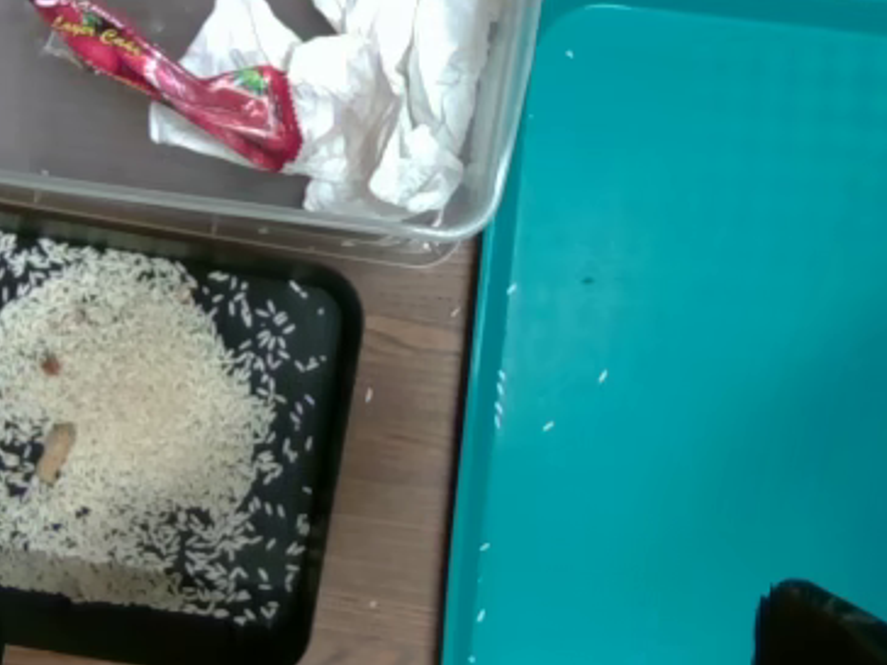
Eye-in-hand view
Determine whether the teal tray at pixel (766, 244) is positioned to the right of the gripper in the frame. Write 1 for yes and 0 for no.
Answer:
1
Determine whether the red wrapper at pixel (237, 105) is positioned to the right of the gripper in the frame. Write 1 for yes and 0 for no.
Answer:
0
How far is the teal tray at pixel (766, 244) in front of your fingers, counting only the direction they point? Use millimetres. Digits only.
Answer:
294
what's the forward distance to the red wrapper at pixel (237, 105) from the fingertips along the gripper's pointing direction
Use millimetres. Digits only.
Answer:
277
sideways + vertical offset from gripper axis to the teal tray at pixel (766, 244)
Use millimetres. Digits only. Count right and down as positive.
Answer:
187, 59
